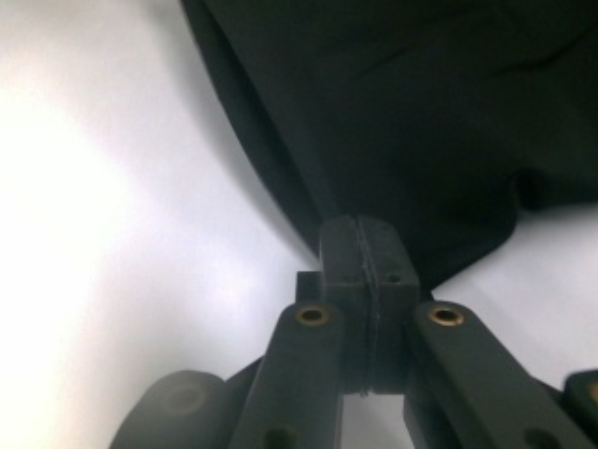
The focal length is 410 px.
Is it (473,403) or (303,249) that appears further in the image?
(303,249)

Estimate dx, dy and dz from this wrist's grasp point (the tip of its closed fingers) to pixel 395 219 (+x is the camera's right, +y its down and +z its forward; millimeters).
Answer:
(15, -10, 11)

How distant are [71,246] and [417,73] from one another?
135 millimetres

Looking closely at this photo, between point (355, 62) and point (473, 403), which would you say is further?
point (355, 62)

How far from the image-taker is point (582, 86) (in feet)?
0.509

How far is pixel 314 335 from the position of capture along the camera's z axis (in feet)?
0.212

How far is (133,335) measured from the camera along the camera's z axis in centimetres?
11.7

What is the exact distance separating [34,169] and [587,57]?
217 millimetres

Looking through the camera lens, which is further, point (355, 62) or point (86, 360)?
point (355, 62)

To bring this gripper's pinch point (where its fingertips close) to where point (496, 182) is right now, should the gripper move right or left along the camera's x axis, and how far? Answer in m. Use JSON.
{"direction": "right", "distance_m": 0.049}

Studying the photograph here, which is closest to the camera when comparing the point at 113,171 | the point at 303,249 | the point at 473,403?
the point at 473,403

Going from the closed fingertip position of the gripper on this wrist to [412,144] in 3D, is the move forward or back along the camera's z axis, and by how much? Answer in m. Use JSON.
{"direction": "forward", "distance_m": 0.023}

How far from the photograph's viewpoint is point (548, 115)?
0.474 feet

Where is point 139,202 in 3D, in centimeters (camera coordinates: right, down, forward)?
(-5.3, -0.7, 13.6)

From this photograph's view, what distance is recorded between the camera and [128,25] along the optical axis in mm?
175

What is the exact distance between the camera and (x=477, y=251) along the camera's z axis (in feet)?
0.386

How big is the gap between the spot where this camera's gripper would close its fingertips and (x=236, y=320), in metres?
0.037

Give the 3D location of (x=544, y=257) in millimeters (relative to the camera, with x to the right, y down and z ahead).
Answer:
(73, 10, 116)

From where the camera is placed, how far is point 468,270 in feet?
0.387

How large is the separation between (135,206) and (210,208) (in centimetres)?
2.5

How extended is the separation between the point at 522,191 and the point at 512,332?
0.157ft

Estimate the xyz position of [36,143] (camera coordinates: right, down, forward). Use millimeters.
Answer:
(-95, -30, 151)

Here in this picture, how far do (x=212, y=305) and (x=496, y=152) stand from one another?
103mm

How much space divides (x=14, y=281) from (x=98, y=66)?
0.090m

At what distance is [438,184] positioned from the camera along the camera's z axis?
0.128 meters

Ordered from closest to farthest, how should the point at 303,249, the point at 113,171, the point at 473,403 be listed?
the point at 473,403, the point at 303,249, the point at 113,171

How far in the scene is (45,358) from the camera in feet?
0.383
